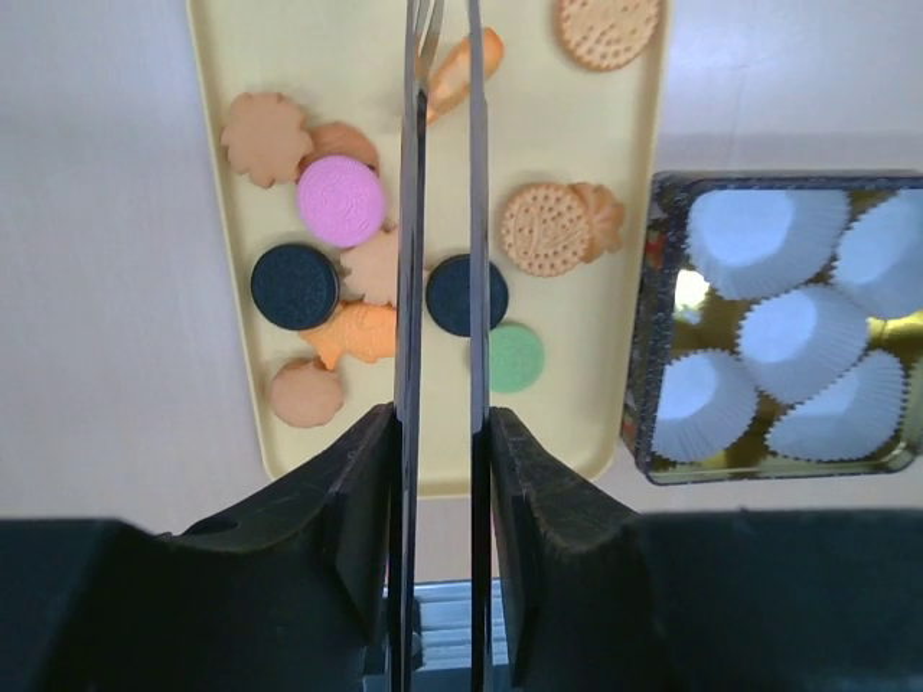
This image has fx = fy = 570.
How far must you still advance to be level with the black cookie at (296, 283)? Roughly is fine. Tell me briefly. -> Roughly 13 cm.
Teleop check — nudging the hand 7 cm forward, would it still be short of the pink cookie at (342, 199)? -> yes
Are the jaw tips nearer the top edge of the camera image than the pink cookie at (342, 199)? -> No.
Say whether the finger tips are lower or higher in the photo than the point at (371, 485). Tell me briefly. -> In the photo, the finger tips appear higher than the point at (371, 485).
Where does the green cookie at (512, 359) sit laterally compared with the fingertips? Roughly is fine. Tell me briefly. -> 3 cm to the right to line up with the green cookie at (512, 359).
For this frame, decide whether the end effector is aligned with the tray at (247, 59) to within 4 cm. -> no
